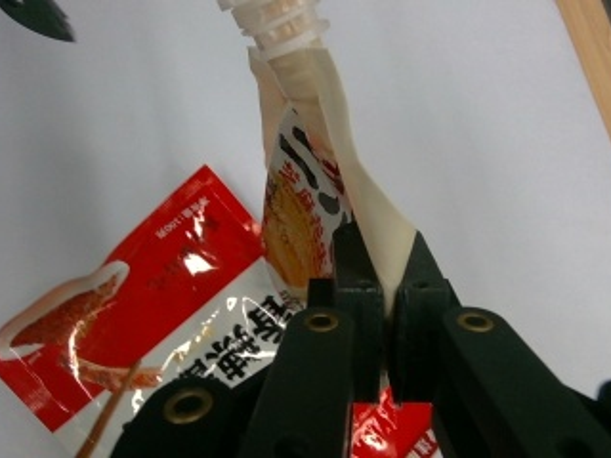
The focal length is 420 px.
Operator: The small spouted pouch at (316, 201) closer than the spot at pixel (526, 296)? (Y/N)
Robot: Y
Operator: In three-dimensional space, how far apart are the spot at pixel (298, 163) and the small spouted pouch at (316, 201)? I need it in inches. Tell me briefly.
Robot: Just about 0.5 inches.
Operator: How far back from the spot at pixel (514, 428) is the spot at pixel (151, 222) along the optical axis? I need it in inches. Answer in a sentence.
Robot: The spot at pixel (151, 222) is farther by 8.2 inches.
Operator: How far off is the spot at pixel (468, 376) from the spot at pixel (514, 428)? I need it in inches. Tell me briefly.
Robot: Roughly 0.5 inches in a straight line.
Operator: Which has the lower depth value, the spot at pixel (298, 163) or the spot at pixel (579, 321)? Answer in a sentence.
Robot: The spot at pixel (298, 163) sits closer.
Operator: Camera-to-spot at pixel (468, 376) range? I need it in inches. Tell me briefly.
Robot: Roughly 2.3 inches.
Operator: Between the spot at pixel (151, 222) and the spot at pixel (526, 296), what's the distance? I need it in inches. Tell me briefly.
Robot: Best guess: 10.4 inches.
